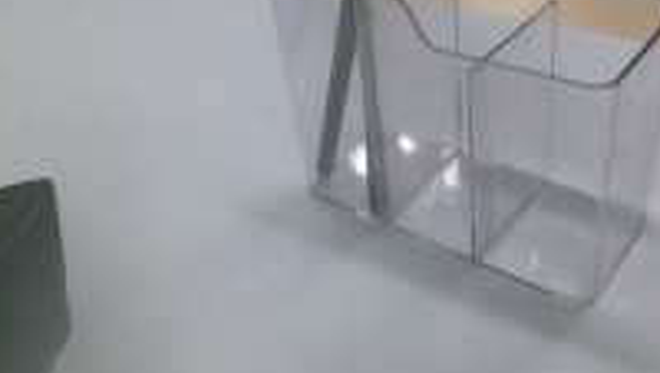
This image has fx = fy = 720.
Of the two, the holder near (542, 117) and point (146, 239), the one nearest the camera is the holder near (542, 117).
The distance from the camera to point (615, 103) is 7.5 inches.
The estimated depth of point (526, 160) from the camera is 8.6 inches.
